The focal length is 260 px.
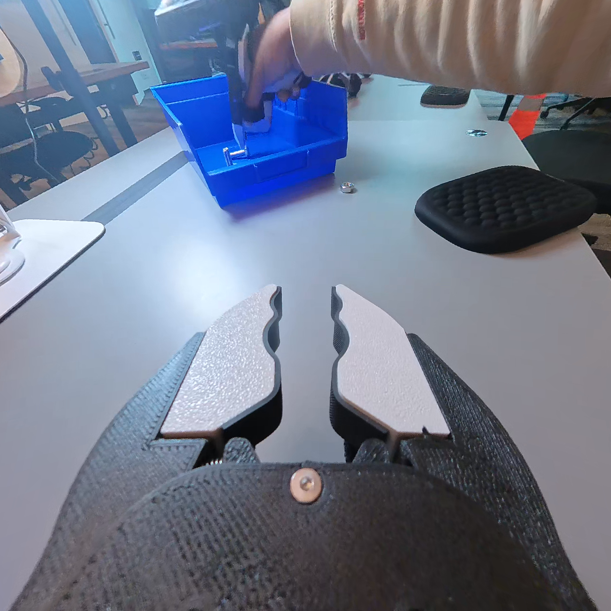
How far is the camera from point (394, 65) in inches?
11.57

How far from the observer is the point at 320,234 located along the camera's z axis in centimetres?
30.8

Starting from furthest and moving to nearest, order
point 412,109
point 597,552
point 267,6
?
1. point 412,109
2. point 267,6
3. point 597,552

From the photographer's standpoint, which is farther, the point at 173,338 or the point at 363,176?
the point at 363,176

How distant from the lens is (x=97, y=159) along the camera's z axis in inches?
102.51

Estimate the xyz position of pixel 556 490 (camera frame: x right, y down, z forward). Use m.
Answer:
(0.133, 0.098, 0.138)

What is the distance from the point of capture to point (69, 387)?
0.200 m

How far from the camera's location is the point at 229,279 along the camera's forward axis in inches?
10.60

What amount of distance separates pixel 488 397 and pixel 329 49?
1.273 feet

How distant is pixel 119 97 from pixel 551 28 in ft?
7.258

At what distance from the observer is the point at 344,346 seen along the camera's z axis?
0.096m

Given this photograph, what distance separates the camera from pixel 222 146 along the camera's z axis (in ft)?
1.727

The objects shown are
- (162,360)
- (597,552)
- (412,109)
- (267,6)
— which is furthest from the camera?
(412,109)

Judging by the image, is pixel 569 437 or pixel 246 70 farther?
pixel 246 70

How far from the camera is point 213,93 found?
0.492 m

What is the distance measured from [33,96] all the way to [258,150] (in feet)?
4.965

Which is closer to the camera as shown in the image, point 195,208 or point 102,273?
point 102,273

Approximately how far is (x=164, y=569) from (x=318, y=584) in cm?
2.3

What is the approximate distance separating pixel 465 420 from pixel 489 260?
0.250 metres

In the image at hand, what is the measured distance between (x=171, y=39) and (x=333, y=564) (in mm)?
496

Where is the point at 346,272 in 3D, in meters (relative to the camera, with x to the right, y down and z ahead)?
(0.042, -0.033, 0.262)

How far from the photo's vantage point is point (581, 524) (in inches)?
5.06

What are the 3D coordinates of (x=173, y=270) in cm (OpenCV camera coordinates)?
(-14.1, -3.7, 28.4)
